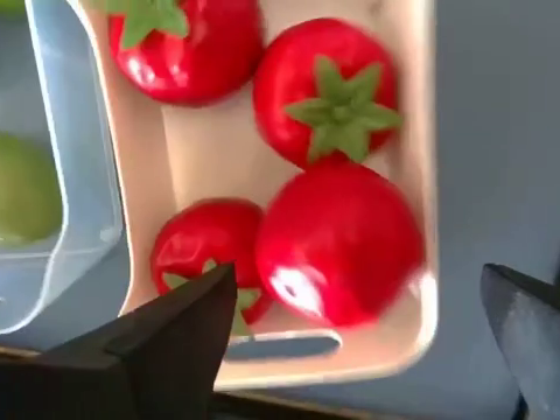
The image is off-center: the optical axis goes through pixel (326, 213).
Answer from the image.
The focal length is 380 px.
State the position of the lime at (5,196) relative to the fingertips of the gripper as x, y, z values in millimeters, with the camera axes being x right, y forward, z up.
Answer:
[-176, 83, 28]
